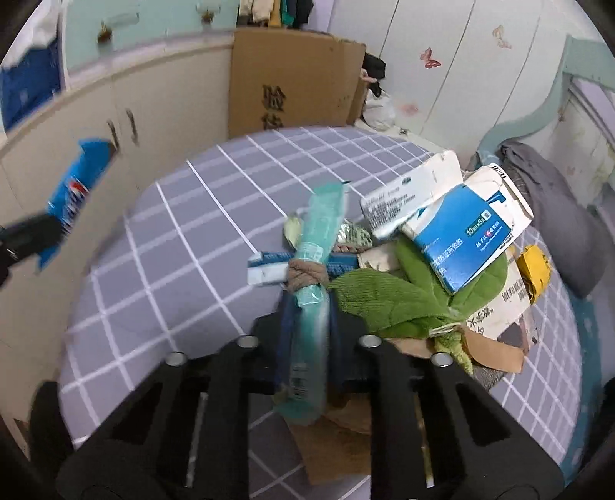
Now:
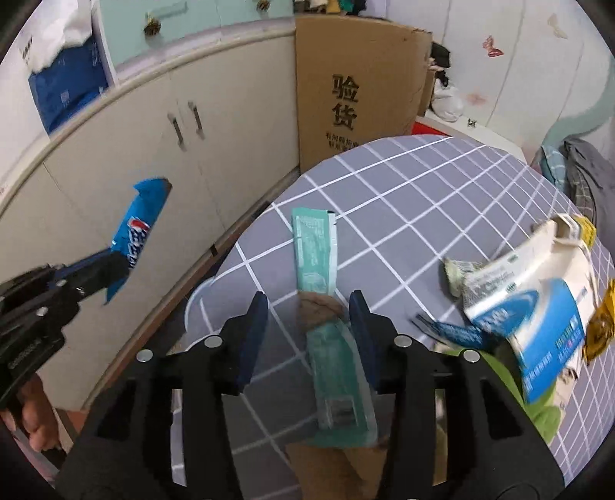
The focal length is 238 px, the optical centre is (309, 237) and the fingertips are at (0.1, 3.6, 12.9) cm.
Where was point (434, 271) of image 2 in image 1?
[280, 229]
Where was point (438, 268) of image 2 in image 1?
[282, 226]
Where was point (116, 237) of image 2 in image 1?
[52, 199]
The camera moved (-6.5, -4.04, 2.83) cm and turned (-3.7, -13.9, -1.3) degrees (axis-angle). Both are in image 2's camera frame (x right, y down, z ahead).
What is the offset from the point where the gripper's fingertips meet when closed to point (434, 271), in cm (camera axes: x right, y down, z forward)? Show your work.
Match in image 1: (280, 229)
Lens distortion: too large to triangulate
Estimated depth ≈ 14.3 cm
Right of the camera ≈ 8.4 cm
Down from the camera ≈ 2.3 cm
From the fingertips = (right, down, depth) − fingertips = (8.4, 2.3, 14.3) − (0.1, 3.6, 12.9) = (8.3, -1.3, 1.4) cm
Is that point where the fingertips would close? no
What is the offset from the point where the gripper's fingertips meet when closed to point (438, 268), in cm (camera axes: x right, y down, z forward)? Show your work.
Match in image 1: (282, 226)
Lens distortion: too large to triangulate
Estimated depth ≈ 14.4 cm
Right of the camera ≈ 8.8 cm
Down from the camera ≈ 2.1 cm
From the fingertips = (right, down, depth) − fingertips = (8.8, 2.1, 14.4) − (0.1, 3.6, 12.9) = (8.7, -1.5, 1.5) cm
Is that point where the fingertips would close? no
